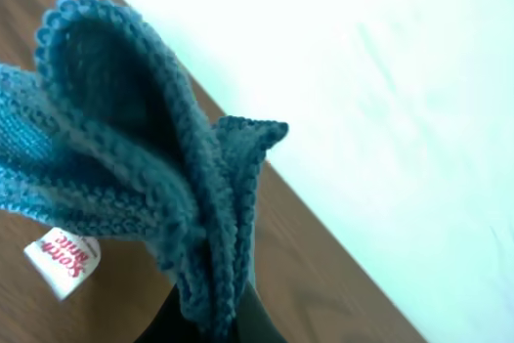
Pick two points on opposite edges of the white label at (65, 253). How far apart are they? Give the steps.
Physical size ≈ 4.1 cm
Edge pixels: (49, 231), (85, 280)
Size in the image = √((85 − 49)² + (280 − 231)²) = 61 px
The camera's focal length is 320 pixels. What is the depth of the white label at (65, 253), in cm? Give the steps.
Depth = focal length × physical size ÷ size in the image = 320 × 4.1 ÷ 61 = 21.5 cm
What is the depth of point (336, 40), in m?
0.272
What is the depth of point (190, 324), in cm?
6.0
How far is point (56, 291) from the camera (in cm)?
20.5
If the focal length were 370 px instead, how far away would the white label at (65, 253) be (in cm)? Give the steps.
Depth = focal length × physical size ÷ size in the image = 370 × 4.1 ÷ 61 = 24.9 cm
